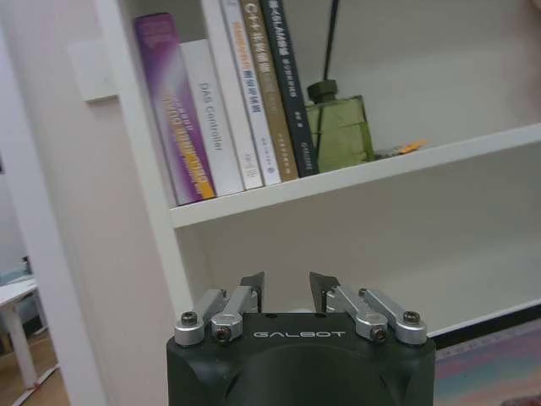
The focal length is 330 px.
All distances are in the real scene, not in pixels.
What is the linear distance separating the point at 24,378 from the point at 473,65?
125.80 inches

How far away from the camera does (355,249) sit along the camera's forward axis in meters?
0.58

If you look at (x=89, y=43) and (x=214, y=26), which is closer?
(x=214, y=26)

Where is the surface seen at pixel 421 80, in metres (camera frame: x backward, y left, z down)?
(-0.585, -0.268, -0.225)

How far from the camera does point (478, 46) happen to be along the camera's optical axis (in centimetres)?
59.7

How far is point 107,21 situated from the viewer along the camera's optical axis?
0.29m

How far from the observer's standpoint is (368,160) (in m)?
0.44

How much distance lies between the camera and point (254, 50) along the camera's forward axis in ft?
1.18

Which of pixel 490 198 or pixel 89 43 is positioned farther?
pixel 490 198

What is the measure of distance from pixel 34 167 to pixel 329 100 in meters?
0.45

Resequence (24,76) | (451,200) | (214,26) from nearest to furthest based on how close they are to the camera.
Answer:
1. (214,26)
2. (24,76)
3. (451,200)

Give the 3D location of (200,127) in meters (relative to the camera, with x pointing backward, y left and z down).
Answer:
(-0.360, 0.076, -0.087)

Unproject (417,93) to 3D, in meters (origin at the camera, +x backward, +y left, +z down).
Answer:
(-0.584, -0.260, -0.202)

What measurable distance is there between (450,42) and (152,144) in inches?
22.50

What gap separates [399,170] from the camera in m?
0.33

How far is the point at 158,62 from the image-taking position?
35.1 cm

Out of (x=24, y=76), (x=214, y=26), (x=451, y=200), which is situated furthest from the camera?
(x=451, y=200)

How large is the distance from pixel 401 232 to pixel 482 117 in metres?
0.26

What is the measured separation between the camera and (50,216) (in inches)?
20.01

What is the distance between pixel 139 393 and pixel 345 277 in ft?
1.31

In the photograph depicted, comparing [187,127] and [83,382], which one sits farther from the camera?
[83,382]

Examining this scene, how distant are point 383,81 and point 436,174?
192mm

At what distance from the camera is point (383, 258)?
0.58m
